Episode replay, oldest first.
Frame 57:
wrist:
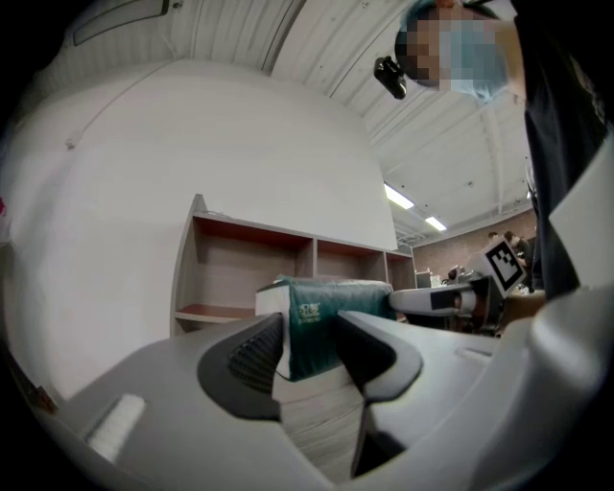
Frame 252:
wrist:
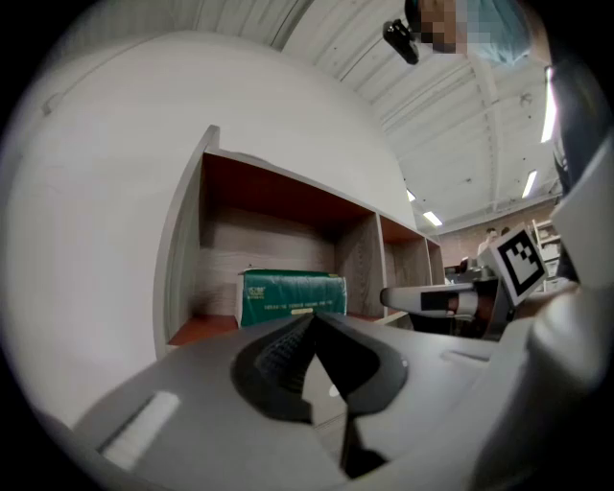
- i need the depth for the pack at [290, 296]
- About 178 mm.
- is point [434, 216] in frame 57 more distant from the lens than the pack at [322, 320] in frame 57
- Yes.
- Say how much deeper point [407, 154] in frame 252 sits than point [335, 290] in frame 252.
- About 1407 mm.
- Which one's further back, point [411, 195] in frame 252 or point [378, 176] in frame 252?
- Point [411, 195] in frame 252.
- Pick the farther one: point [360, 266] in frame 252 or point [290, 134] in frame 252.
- Point [290, 134] in frame 252.
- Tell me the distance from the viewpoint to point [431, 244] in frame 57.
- About 3758 mm.
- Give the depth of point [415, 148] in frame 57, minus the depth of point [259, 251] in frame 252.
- 1158 mm.
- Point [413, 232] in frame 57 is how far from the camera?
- About 3670 mm.
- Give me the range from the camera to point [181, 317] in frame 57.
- About 209 mm.
